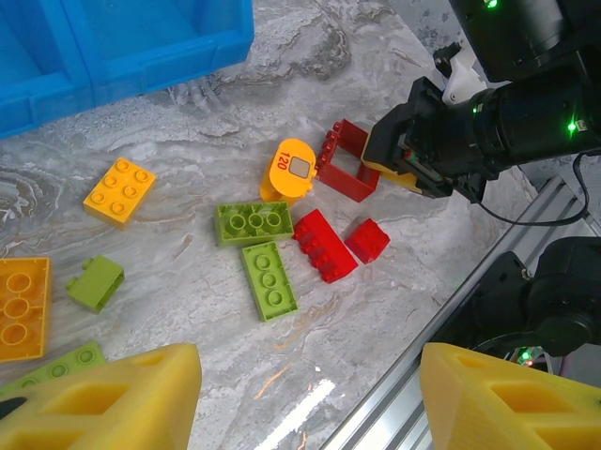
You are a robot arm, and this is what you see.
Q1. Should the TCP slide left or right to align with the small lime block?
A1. left

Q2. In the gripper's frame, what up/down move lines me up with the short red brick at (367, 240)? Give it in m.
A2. down by 0.095 meters

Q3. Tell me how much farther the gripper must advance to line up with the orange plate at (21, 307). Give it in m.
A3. roughly 0.115 meters

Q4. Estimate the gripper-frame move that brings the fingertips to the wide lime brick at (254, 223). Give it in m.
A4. left by 0.049 meters, down by 0.067 meters, forward by 0.224 meters

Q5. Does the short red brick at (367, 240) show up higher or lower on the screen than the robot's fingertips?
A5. higher

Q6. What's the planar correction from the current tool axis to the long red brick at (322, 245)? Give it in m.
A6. right by 0.011 meters, down by 0.083 meters

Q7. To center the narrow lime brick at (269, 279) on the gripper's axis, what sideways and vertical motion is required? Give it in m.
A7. left by 0.034 meters, down by 0.106 meters

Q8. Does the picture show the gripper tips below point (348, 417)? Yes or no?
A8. no

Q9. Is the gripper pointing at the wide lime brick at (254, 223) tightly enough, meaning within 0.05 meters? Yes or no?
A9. no

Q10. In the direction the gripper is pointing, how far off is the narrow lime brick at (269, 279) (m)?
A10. roughly 0.196 meters

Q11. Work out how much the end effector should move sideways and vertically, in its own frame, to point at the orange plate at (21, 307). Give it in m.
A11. left by 0.182 meters, down by 0.074 meters

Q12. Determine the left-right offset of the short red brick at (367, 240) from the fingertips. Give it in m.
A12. right by 0.056 meters

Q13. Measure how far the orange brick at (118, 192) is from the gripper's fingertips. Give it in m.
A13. roughly 0.243 meters

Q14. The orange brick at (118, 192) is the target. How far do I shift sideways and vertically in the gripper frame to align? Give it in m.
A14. left by 0.146 meters, down by 0.026 meters

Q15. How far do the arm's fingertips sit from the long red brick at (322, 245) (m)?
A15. roughly 0.232 meters

